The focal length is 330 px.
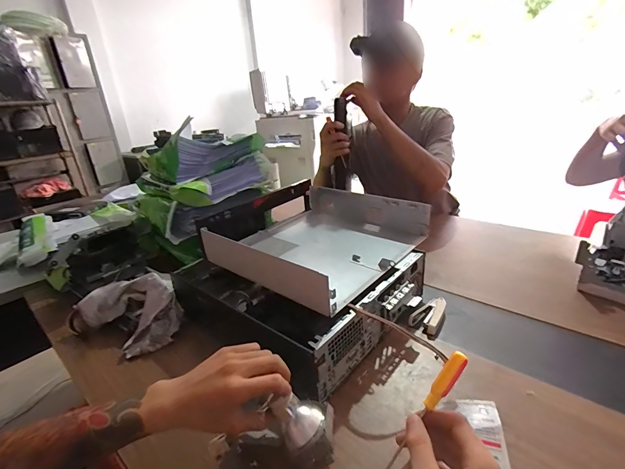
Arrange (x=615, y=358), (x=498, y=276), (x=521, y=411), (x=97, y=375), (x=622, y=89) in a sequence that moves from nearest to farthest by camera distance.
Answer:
(x=521, y=411) → (x=615, y=358) → (x=97, y=375) → (x=498, y=276) → (x=622, y=89)

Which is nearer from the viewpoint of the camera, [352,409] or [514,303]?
[352,409]

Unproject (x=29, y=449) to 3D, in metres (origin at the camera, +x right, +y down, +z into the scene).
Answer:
(-0.291, 0.221, 0.335)

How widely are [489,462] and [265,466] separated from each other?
0.806 feet

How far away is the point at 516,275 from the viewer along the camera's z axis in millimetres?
719

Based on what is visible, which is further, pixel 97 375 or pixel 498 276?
pixel 498 276

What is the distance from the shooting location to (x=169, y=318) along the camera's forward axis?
0.65 meters

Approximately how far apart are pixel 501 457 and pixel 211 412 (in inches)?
12.88

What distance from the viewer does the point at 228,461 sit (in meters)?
0.40

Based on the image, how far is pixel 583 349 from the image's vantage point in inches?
19.47

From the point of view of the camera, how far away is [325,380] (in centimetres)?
44.4

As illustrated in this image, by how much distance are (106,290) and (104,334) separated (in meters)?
0.09

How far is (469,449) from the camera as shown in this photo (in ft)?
0.89

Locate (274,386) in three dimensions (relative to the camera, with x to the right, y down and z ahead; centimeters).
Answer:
(-4.1, 16.1, 34.6)

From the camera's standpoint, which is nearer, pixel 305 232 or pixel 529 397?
pixel 529 397

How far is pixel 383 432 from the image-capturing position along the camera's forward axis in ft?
1.35

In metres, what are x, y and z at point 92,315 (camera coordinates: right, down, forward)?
(-0.440, 0.161, 0.654)

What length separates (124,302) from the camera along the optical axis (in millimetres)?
662

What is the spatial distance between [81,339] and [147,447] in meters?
0.36

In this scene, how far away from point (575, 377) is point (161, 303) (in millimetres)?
700

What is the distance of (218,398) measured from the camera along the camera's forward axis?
341 mm

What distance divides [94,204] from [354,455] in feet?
3.62

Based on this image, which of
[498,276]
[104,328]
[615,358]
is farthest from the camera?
[498,276]
